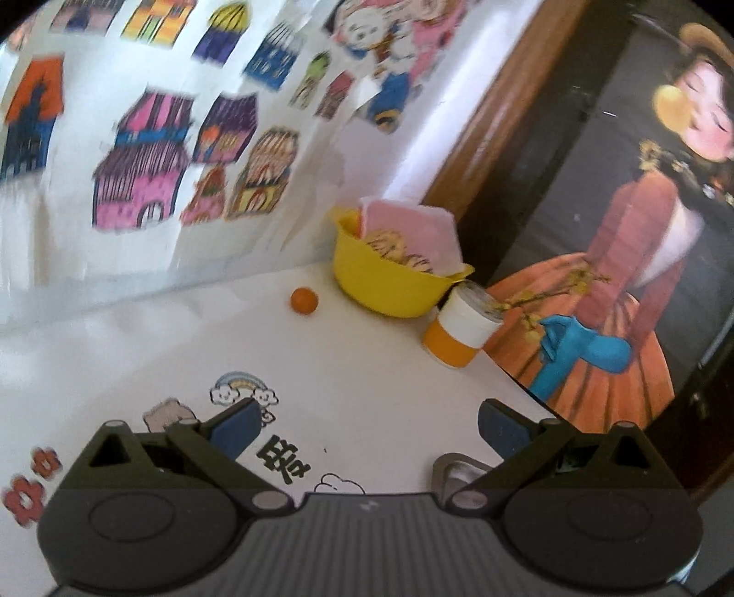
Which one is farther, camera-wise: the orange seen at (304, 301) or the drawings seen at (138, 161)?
I'd go with the orange.
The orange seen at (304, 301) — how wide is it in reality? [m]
Best guess: 0.034 meters.
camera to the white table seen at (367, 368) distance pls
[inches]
It's 14.6 inches away.
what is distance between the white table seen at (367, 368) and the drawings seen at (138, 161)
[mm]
Roughly 299 millimeters.
